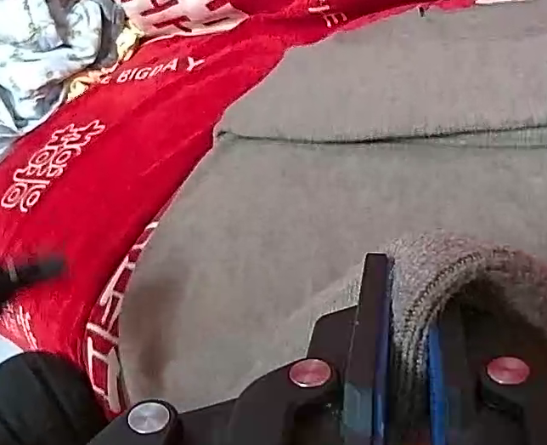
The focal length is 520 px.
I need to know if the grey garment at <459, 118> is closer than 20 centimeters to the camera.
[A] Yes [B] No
B

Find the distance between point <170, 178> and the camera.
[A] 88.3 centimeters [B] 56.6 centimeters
B

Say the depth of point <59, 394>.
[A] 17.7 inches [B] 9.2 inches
A

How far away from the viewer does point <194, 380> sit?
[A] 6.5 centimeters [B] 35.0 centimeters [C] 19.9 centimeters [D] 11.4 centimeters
B

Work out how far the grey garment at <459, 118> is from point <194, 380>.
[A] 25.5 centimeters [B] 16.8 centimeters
A

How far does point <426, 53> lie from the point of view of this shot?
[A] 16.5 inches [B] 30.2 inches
A

